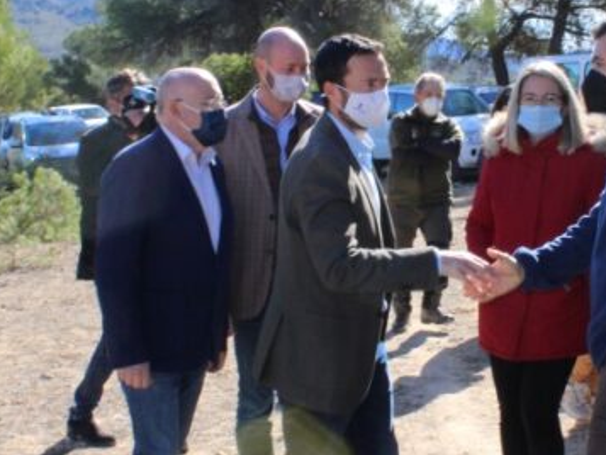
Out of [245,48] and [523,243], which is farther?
[245,48]

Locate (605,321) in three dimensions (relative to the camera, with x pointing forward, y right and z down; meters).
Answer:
(3.34, 0.82, 0.25)

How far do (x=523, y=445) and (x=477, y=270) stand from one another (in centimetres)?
111

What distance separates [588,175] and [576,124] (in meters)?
0.19

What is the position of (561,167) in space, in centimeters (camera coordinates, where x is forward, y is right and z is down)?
(438, 91, -21)

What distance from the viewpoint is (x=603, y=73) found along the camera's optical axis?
343 cm

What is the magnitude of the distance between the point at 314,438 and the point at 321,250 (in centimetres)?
61

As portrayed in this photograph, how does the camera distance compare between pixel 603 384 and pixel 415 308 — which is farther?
pixel 415 308

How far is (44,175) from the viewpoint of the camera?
49.9 ft

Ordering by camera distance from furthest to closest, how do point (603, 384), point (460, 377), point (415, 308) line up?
point (415, 308) → point (460, 377) → point (603, 384)

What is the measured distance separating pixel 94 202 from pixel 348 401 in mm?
3104

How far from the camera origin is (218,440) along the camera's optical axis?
21.5 feet

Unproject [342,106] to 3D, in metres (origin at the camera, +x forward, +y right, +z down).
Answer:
(3.87, 0.12, -0.37)

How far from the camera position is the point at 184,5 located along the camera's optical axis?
3157 centimetres

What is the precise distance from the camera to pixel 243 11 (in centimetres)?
3147

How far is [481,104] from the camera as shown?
23.7m

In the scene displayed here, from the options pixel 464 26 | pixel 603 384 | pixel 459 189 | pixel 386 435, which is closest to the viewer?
pixel 603 384

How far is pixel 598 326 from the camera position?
337 cm

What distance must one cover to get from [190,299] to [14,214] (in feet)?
36.2

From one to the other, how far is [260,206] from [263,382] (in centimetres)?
93

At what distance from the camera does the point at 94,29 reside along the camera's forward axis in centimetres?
3258

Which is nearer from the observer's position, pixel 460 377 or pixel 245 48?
pixel 460 377

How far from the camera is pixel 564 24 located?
1208 inches
